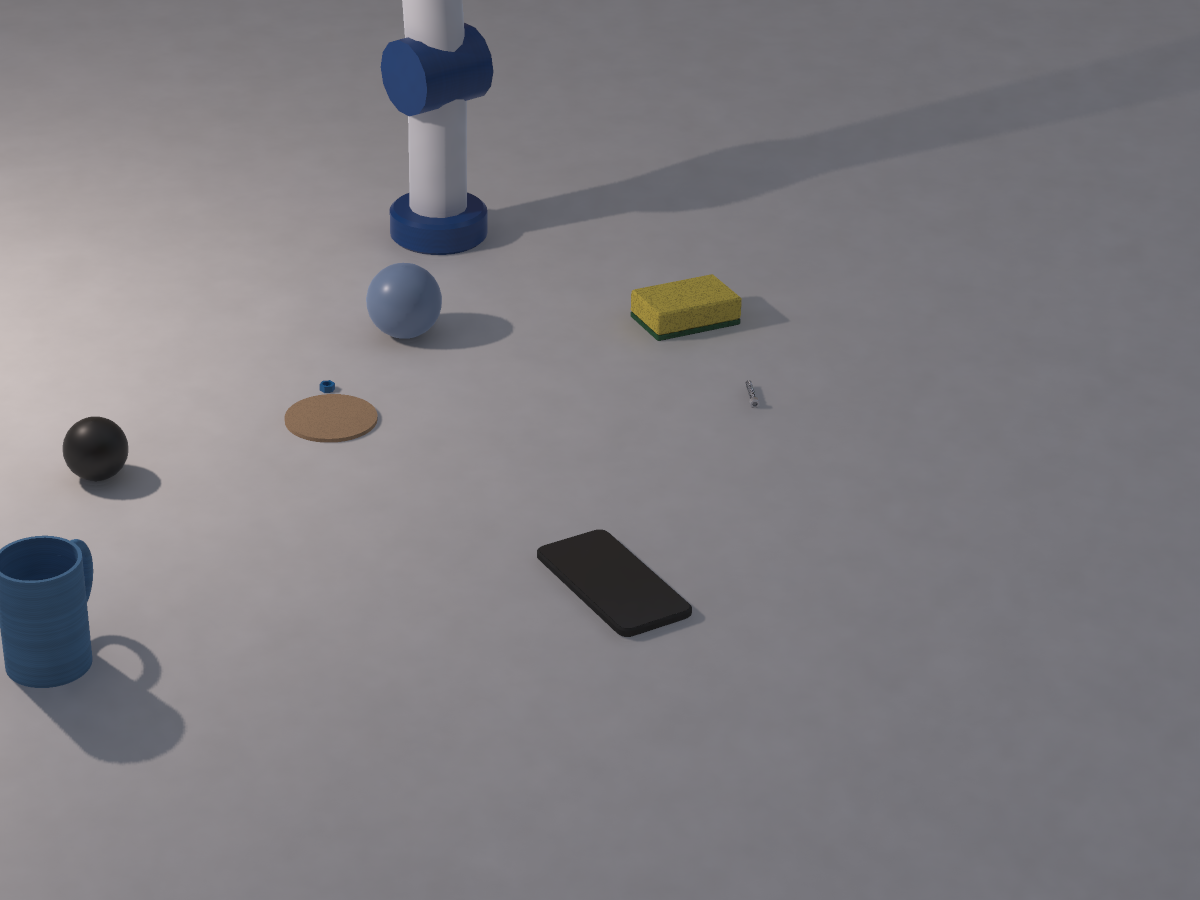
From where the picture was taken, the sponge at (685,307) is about 2.31 m away.
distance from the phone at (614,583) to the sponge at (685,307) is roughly 0.47 m
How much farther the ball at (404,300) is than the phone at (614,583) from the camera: 0.34 m.
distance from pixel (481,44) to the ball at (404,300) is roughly 0.32 m
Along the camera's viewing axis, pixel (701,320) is 2.32 m out.
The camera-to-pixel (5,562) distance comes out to 1.78 m.
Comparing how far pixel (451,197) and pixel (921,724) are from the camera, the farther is pixel (451,197).
